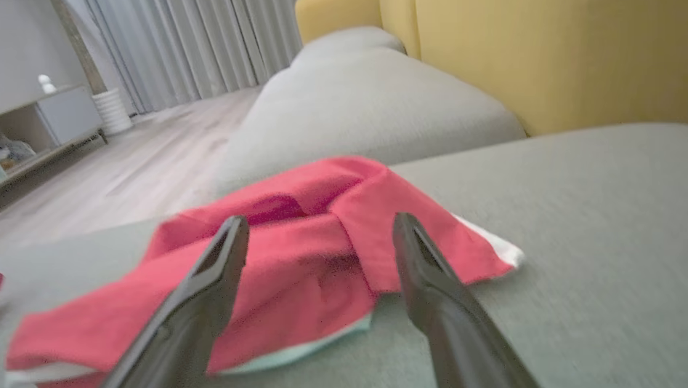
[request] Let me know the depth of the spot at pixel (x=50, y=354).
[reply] Approx. 16 cm
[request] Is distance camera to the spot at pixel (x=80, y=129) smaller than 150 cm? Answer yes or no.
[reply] No
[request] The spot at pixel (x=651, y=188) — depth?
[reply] Approx. 29 cm
